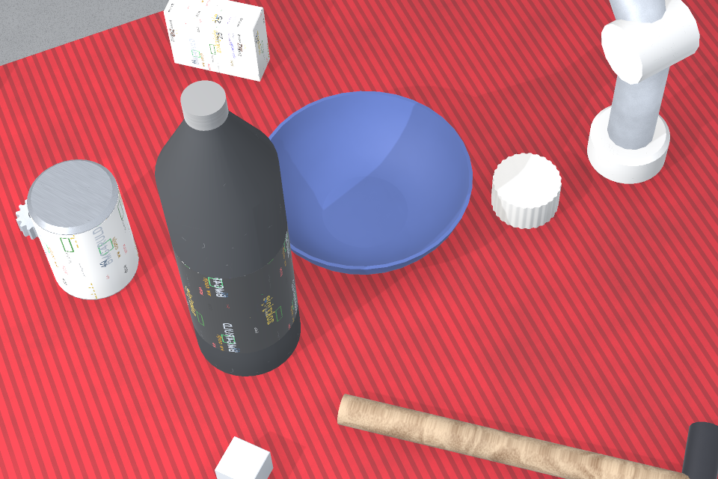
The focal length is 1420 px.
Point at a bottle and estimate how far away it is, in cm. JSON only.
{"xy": [229, 235], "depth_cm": 99.4}
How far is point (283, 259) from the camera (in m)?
1.069
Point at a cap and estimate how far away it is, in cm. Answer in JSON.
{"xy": [526, 191], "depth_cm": 122.4}
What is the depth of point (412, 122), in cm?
126.0
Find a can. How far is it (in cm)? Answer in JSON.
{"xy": [84, 228], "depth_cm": 112.6}
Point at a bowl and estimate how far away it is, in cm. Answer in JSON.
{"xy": [370, 181], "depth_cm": 126.9}
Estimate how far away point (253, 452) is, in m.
1.098
